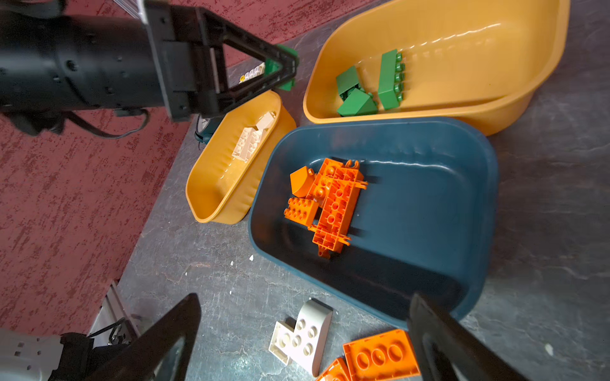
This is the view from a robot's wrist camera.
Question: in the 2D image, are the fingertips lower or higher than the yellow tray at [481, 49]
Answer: The fingertips are lower in the 2D image.

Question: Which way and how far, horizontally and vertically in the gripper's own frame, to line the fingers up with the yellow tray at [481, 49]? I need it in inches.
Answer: Move the gripper 8.1 inches to the right and 4.3 inches up.

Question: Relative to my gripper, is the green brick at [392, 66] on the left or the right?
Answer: Right, I think.

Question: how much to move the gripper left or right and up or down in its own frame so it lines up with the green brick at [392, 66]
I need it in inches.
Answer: Aligning the claw with the green brick at [392, 66] in the end effector's frame takes 4.5 inches to the right and 3.7 inches up.

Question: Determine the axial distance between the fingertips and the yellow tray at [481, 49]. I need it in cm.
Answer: The yellow tray at [481, 49] is 22.5 centimeters ahead.

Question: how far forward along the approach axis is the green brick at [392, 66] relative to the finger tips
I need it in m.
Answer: Estimated 0.247 meters.

